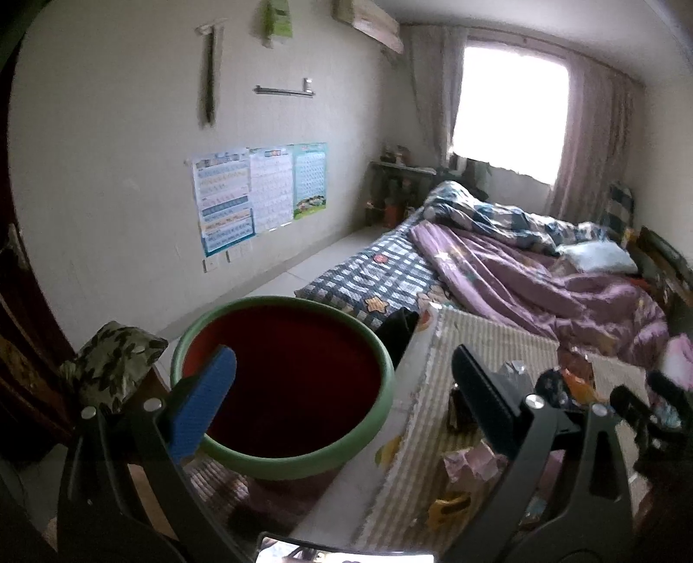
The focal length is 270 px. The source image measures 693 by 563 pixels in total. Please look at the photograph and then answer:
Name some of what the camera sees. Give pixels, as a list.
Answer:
- wrappers [572,381]

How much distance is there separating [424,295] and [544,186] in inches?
89.19

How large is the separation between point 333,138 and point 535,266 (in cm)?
180.6

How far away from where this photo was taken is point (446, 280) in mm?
1161

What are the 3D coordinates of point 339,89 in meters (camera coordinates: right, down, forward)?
(-0.051, -1.532, 1.867)

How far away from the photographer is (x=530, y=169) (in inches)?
84.30

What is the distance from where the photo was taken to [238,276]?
1705 millimetres

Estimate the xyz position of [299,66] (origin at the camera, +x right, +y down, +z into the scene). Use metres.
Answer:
(-0.321, -1.437, 1.438)

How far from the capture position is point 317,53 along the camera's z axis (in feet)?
4.92

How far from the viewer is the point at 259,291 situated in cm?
185.0

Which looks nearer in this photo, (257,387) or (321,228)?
(257,387)

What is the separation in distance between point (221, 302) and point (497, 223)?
6.310ft

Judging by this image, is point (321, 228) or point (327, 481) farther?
point (321, 228)

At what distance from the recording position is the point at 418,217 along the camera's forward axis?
1859mm

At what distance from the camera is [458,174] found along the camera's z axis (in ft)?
8.16

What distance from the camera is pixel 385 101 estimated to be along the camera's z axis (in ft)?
8.26

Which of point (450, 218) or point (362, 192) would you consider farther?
point (362, 192)

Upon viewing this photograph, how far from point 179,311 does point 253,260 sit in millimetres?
626
